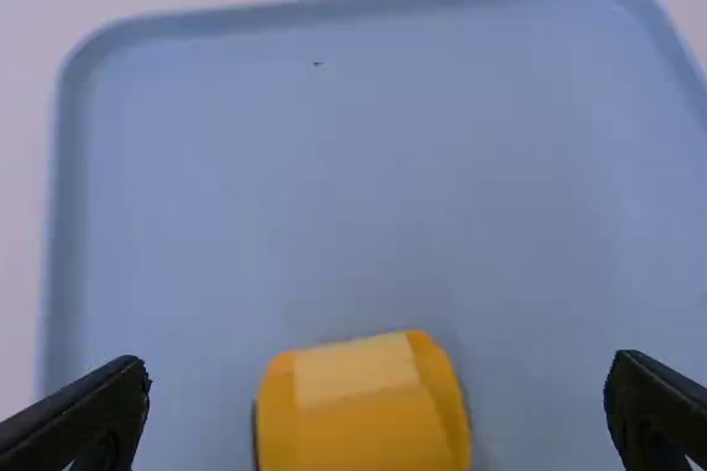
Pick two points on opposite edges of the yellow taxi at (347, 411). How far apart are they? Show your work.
Actual size ≈ 6.3 cm
Endpoints: (253, 411), (467, 411)
Size in pixels = 467 − 253 = 214 px
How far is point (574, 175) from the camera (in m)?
0.200
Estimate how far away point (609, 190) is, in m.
0.198
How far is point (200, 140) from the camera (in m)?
0.197
